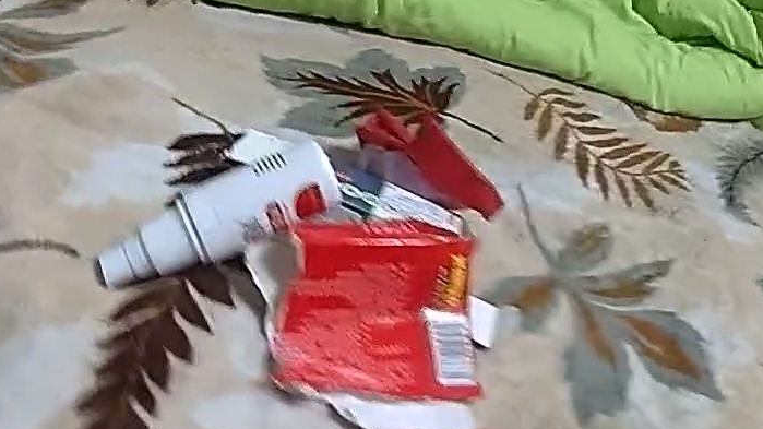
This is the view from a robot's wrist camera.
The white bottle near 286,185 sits 25.5 centimetres from the camera.
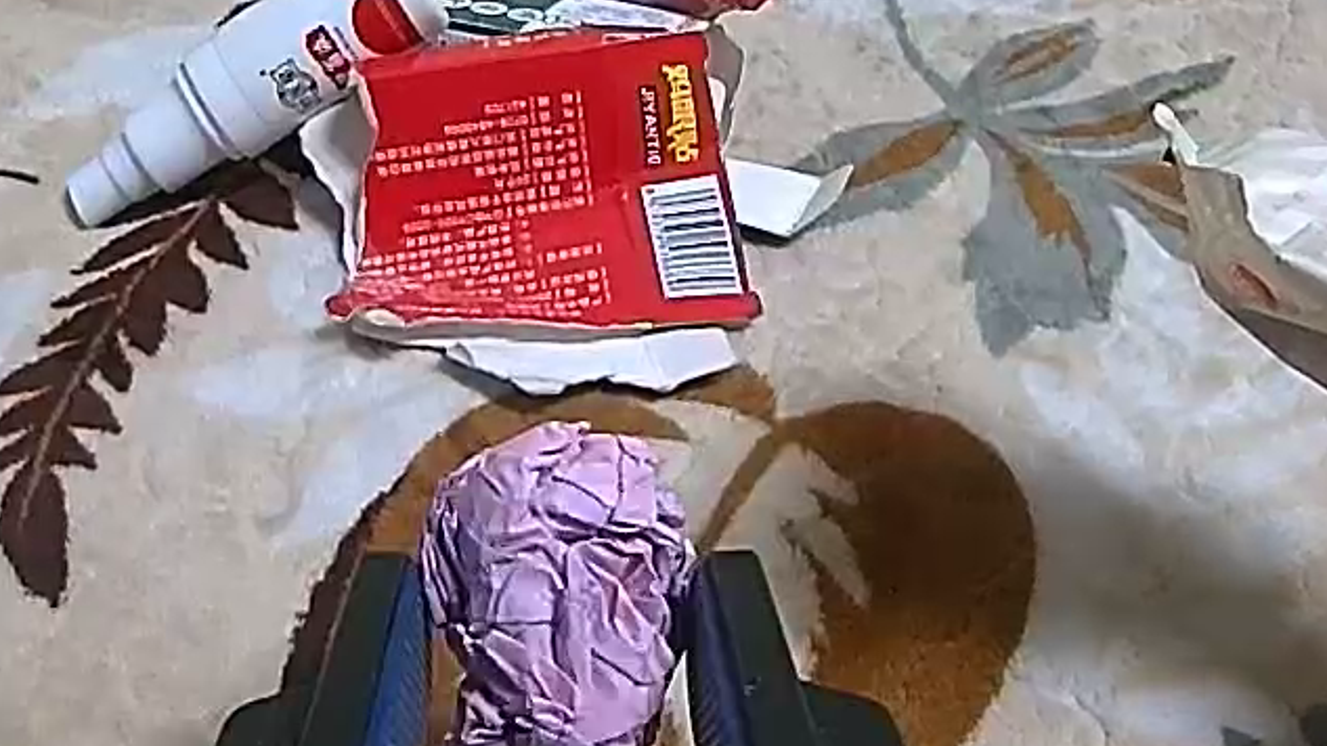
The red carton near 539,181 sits 28.2 centimetres from the camera.
